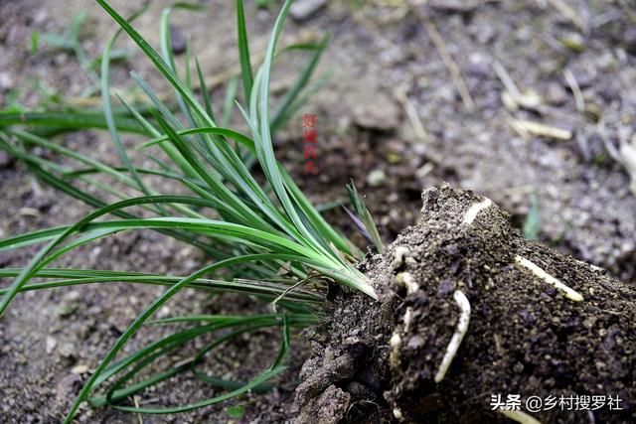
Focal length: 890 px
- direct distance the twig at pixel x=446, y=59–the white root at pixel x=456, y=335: 20.9 cm.
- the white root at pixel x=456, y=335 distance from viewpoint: 26.4 cm.
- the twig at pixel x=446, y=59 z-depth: 44.0 cm.
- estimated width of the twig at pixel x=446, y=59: 0.5 cm.
